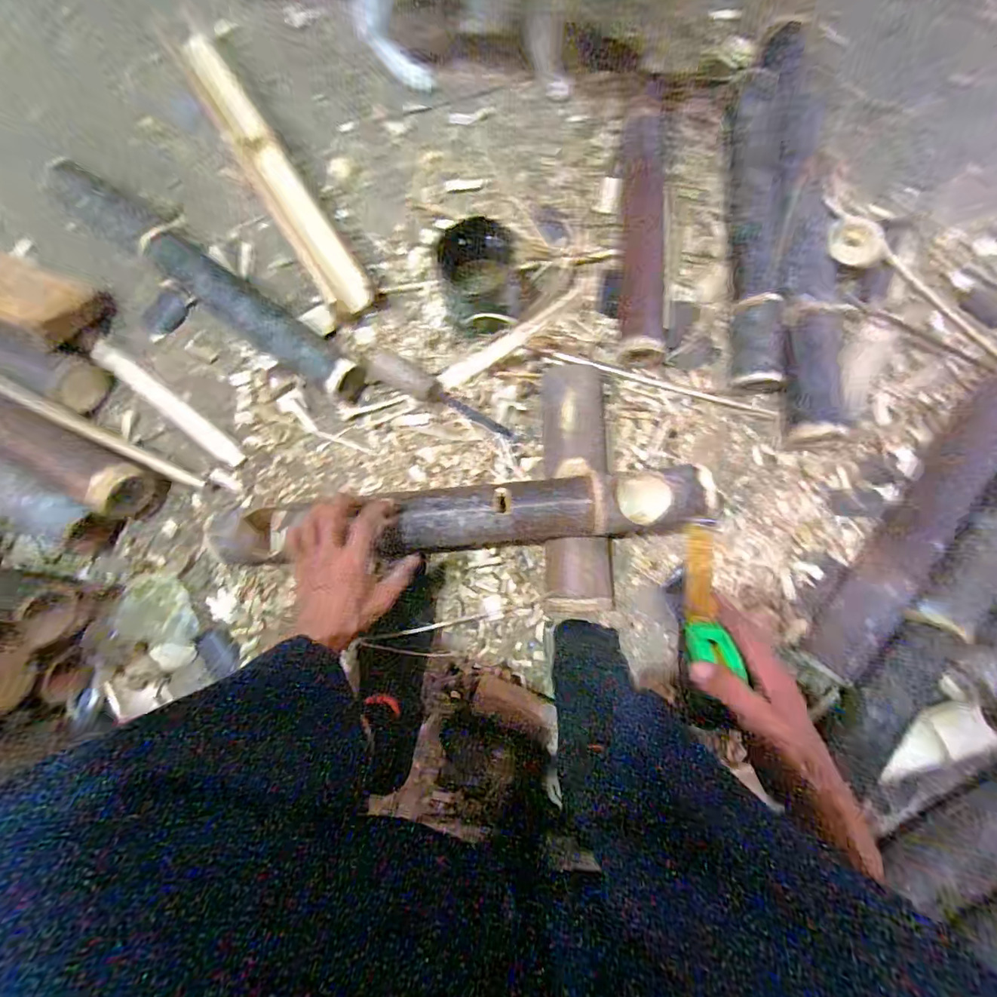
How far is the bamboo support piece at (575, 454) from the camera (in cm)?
59.4
